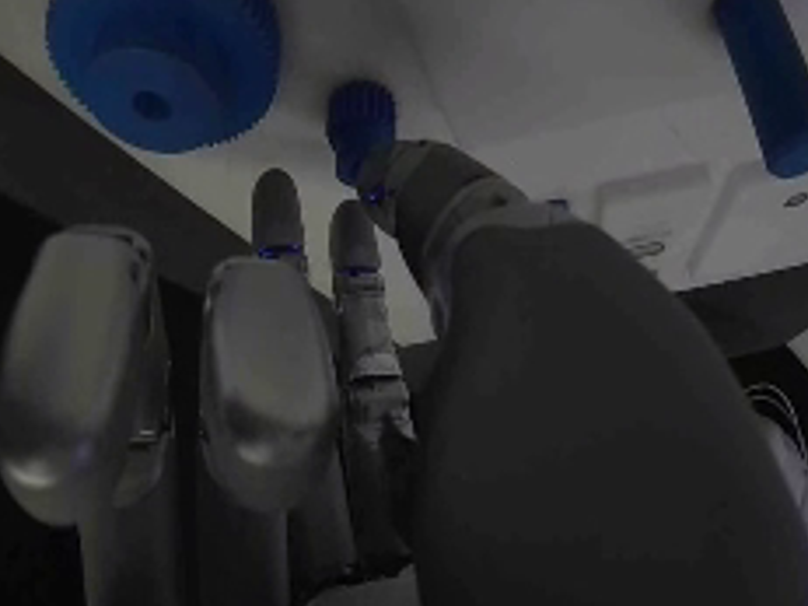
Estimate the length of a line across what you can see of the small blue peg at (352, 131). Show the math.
Physical span ≈ 1.9 cm
Edge pixels: (327, 131), (393, 131)
Span in pixels = 393 - 327 = 66 px
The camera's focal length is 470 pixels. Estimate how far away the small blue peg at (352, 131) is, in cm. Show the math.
Distance from the camera = focal length × physical span / span in pixels = 470 × 1.9 / 66 = 13.5 cm
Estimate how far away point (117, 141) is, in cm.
14.3
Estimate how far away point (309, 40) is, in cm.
11.8
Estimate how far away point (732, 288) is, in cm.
34.9
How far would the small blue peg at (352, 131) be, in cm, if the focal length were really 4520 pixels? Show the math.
Distance from the camera = focal length × physical span / span in pixels = 4520 × 1.9 / 66 = 130.1 cm
